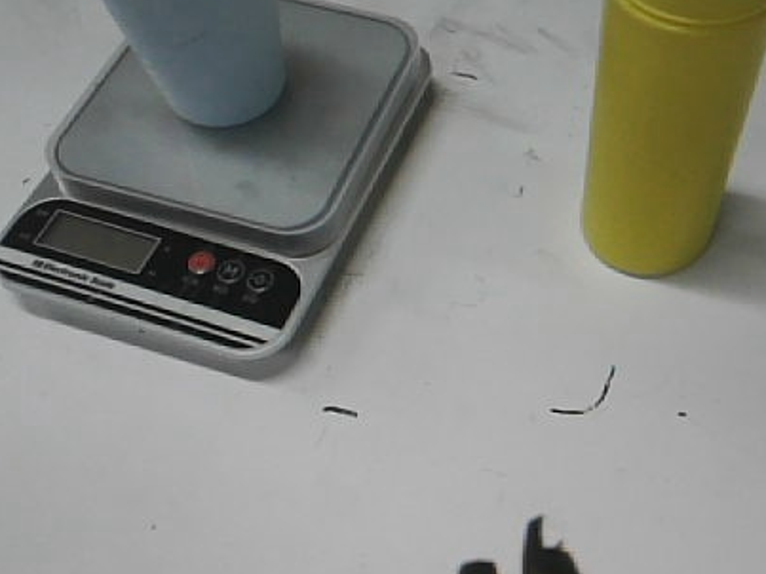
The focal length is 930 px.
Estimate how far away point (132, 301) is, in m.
0.412
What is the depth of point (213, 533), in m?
0.379
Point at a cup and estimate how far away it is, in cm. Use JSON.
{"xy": [192, 4], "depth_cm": 36.6}
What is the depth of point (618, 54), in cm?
34.4
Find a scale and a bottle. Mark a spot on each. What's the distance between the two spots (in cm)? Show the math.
Scale: pixel (179, 238), depth ~ 42.6 cm
Bottle: pixel (690, 4), depth ~ 30.7 cm
Difference across the image ~ 21.6 cm
Depth difference = 42.6 - 30.7 = 11.9 cm
Total distance = sqrt(difference across the image**2 + depth difference**2) = sqrt(21.6**2 + 11.9**2) = 24.7 cm
